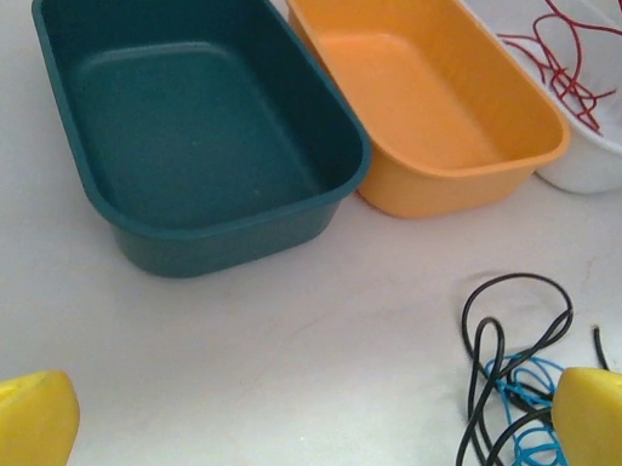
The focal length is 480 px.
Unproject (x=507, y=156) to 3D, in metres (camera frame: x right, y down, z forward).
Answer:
(0.161, -0.063, 0.388)

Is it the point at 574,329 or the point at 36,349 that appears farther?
the point at 574,329

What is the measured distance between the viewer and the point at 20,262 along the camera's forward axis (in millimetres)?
268

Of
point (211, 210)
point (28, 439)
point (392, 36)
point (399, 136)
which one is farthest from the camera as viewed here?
point (392, 36)

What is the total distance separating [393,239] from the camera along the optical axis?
332 mm

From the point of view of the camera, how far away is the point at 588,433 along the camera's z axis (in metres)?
0.09

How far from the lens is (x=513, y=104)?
14.92 inches

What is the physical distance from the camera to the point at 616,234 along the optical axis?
381 mm

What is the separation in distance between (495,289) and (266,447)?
183mm

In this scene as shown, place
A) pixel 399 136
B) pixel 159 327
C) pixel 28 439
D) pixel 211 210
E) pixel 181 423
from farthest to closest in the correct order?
pixel 399 136
pixel 211 210
pixel 159 327
pixel 181 423
pixel 28 439

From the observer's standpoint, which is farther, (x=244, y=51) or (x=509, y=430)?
(x=244, y=51)

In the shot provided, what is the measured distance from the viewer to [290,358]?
26.8cm

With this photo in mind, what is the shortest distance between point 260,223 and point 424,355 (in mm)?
130

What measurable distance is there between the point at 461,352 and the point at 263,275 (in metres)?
0.13

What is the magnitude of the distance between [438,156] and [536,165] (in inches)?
3.50

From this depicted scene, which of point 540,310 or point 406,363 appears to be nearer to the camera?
point 406,363

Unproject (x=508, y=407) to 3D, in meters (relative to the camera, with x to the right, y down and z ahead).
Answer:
(0.113, 0.100, 0.276)

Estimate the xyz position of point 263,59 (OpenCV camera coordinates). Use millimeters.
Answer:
(-38, -138, 375)

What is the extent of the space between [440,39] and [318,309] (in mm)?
295

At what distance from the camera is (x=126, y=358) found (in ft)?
0.82

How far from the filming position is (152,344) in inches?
10.11

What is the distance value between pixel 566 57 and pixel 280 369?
0.46m

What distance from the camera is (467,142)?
40.6 centimetres
